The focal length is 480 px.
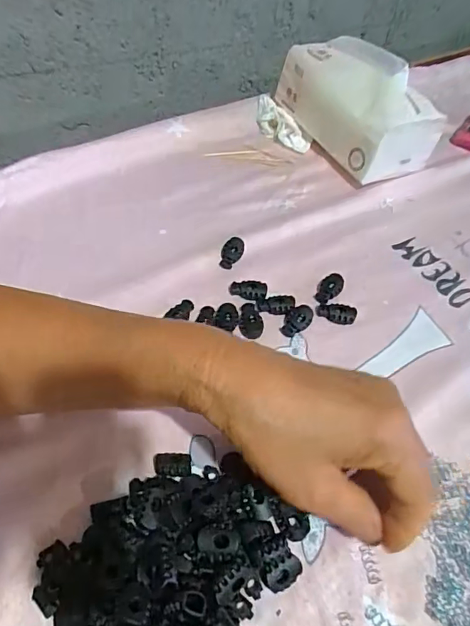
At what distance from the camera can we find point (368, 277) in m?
0.402

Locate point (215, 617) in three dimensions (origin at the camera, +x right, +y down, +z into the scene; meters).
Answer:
(-0.010, 0.150, 0.238)

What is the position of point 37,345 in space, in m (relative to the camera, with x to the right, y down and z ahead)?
(-0.104, 0.017, 0.250)

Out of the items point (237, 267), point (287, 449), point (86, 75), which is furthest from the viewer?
point (86, 75)

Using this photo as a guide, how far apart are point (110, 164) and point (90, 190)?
33 millimetres

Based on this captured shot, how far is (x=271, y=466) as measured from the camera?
0.220 meters

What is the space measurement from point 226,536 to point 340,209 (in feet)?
1.017

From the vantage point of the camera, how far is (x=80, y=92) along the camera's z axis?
735mm

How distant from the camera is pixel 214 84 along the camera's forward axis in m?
0.822

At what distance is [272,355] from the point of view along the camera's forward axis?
24.0 cm

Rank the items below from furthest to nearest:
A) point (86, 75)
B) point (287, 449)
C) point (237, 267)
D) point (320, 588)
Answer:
point (86, 75)
point (237, 267)
point (320, 588)
point (287, 449)

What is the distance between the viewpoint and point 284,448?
0.718ft

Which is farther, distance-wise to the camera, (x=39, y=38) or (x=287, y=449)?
(x=39, y=38)

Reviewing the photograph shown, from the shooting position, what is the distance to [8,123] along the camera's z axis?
0.715 m

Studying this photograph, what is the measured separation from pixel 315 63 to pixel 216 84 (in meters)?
0.382

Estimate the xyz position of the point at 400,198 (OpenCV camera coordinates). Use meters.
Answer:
(0.161, -0.112, 0.467)

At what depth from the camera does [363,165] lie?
1.517ft

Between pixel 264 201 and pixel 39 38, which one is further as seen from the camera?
pixel 39 38

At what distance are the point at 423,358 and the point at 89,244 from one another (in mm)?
298

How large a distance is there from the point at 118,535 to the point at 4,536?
0.068m

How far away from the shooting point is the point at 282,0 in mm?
758

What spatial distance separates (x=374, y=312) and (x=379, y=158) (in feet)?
0.526

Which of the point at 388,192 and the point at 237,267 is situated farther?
the point at 388,192
